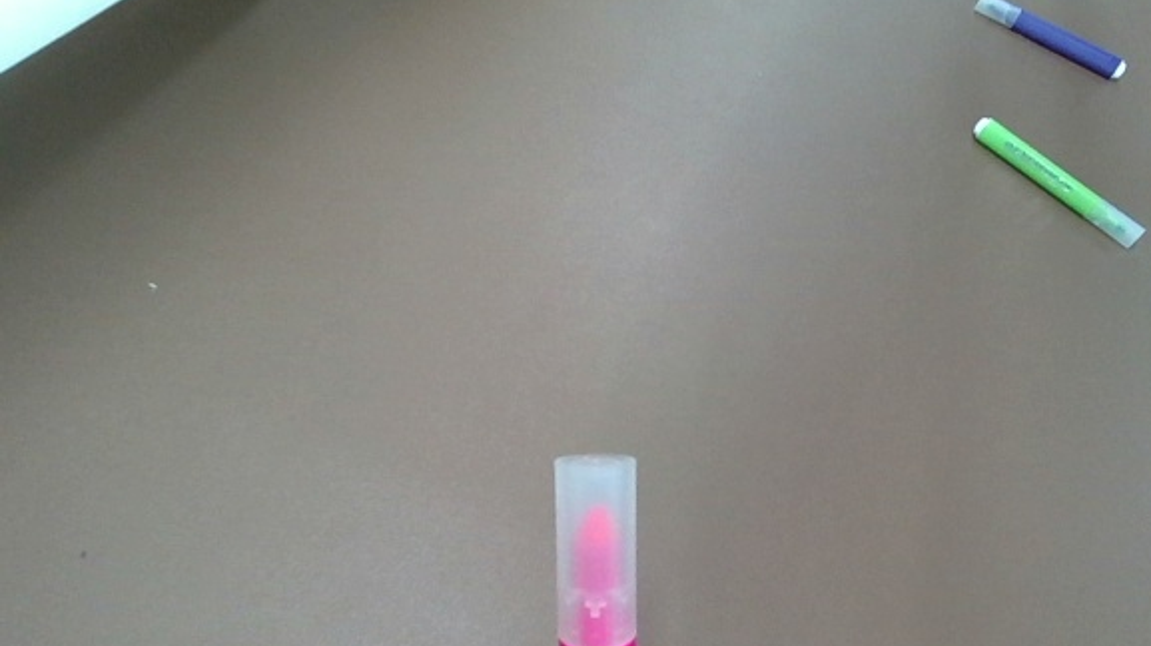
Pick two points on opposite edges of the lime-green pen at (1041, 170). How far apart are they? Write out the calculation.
Real span ~ 12.8 cm
Opposite edges: (977, 123), (1135, 238)
Apparent span = sqrt((1135 - 977)**2 + (238 - 123)**2) = 195 px
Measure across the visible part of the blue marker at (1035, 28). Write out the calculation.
Real span ~ 12.8 cm
Opposite edges: (980, 1), (1123, 72)
Apparent span = sqrt((1123 - 980)**2 + (72 - 1)**2) = 160 px
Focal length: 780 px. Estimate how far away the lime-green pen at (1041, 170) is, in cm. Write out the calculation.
Depth = focal length * real span / apparent span = 780 * 12.8 / 195 = 51.2 cm
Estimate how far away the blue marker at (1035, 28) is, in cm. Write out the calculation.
Depth = focal length * real span / apparent span = 780 * 12.8 / 160 = 62.4 cm
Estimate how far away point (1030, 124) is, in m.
0.560
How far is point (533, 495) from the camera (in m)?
0.322
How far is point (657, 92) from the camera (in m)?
0.488
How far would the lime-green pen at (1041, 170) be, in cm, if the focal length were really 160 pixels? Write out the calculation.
Depth = focal length * real span / apparent span = 160 * 12.8 / 195 = 10.5 cm
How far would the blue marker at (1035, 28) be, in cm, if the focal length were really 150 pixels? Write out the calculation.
Depth = focal length * real span / apparent span = 150 * 12.8 / 160 = 12.0 cm
